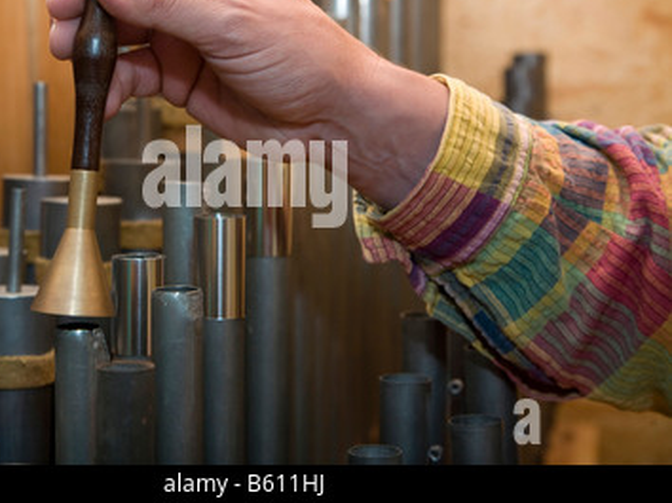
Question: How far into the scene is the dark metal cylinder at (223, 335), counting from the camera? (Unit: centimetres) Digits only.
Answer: 81.5

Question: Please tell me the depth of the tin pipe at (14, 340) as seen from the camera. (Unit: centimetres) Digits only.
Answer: 80.6

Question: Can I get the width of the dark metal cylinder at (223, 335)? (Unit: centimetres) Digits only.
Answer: 2.0

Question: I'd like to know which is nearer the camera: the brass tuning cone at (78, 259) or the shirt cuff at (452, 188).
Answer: brass tuning cone

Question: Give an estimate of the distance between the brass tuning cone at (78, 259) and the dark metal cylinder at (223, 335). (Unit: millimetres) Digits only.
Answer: 179

